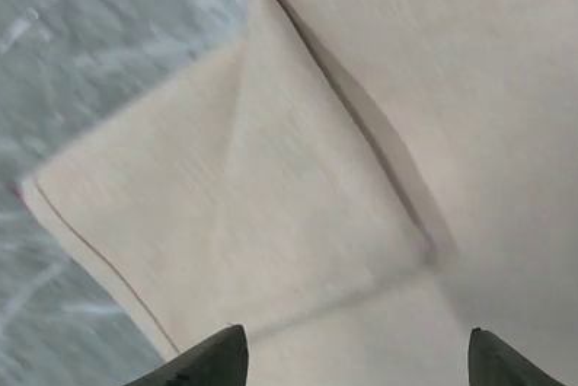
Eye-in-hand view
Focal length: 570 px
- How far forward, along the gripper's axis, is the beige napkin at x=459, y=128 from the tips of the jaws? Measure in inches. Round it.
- 3 in.
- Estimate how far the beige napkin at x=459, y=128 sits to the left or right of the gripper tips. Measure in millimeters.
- 34 mm right.
